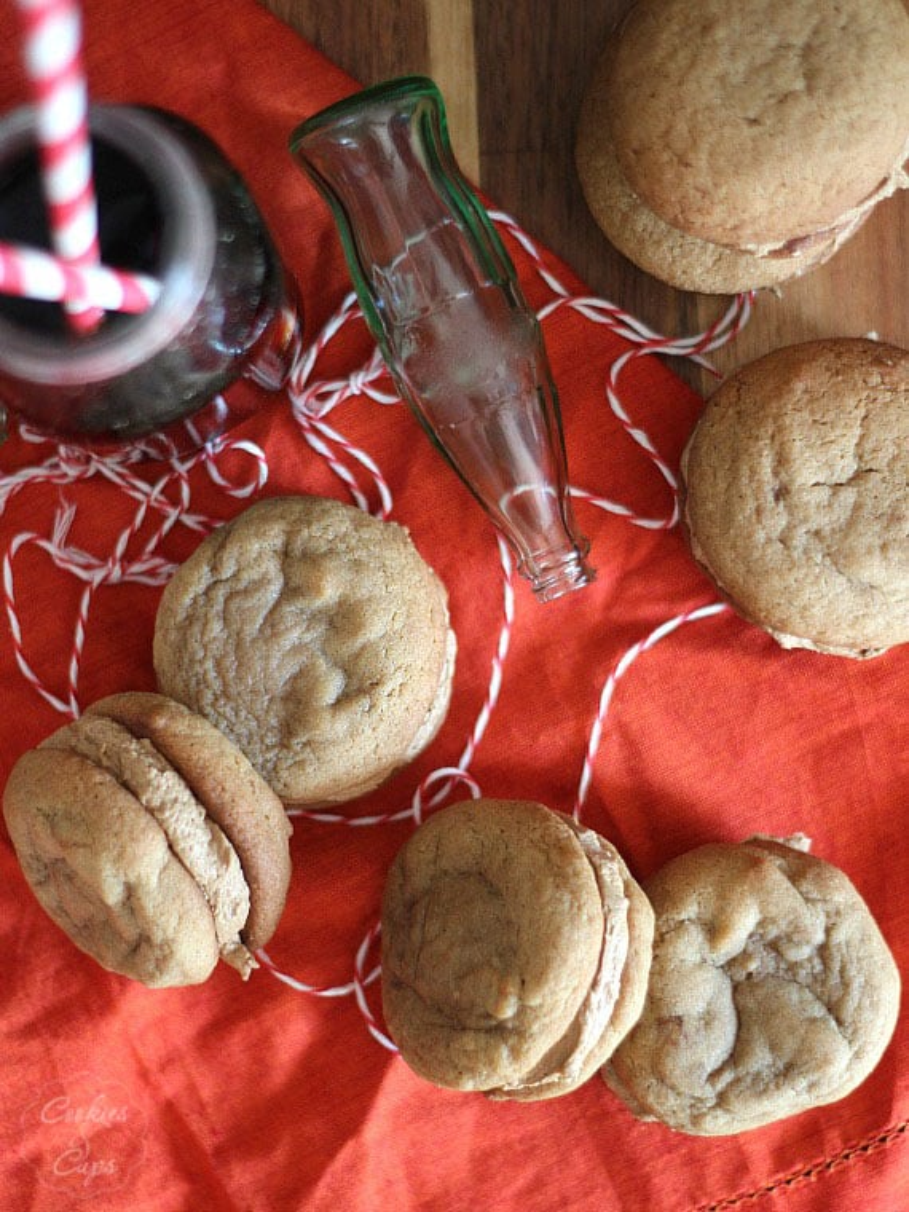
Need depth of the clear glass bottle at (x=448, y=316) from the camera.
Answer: About 42.8 cm.
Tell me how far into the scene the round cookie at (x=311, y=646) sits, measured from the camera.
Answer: About 45.1 cm.
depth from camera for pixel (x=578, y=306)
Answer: About 48.6 cm.
